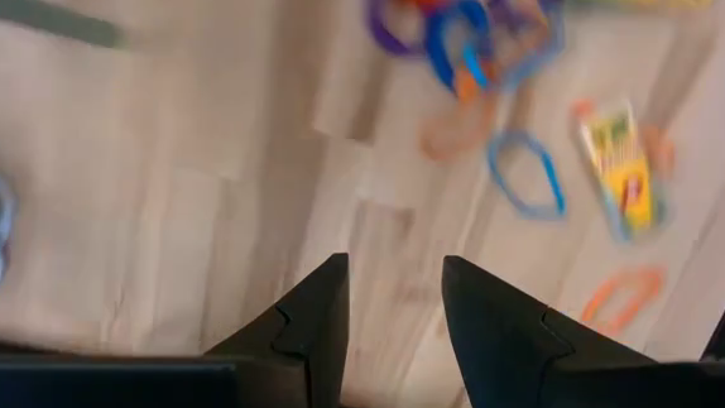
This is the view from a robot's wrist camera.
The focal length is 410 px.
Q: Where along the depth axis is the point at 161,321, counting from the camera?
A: 32.2 centimetres
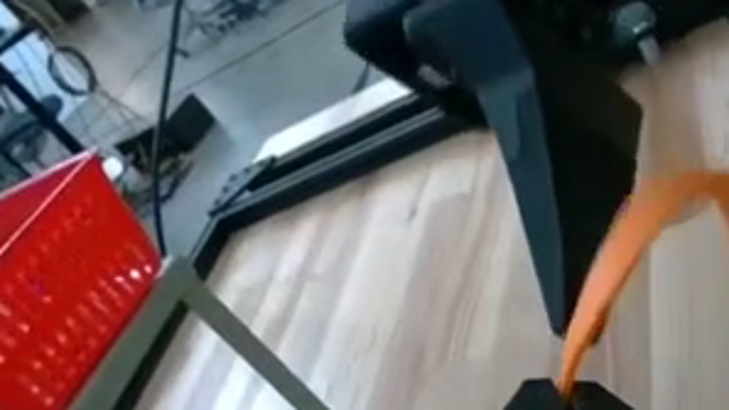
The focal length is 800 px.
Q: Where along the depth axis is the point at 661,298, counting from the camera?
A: 36.1 centimetres
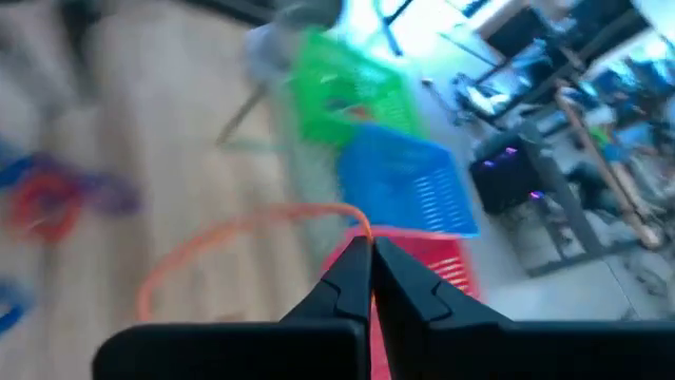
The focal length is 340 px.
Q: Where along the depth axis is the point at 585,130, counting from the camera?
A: 248.3 centimetres
